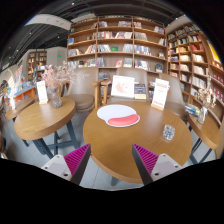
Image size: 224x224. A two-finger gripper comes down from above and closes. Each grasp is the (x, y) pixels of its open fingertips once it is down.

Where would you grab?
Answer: [[161, 130], [175, 135]]

